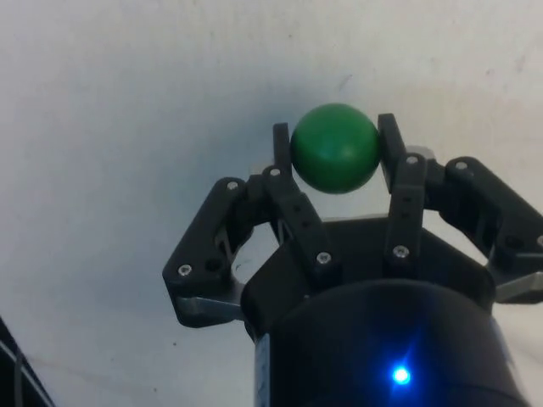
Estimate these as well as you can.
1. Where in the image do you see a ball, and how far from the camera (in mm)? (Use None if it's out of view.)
(x=335, y=148), 206 millimeters
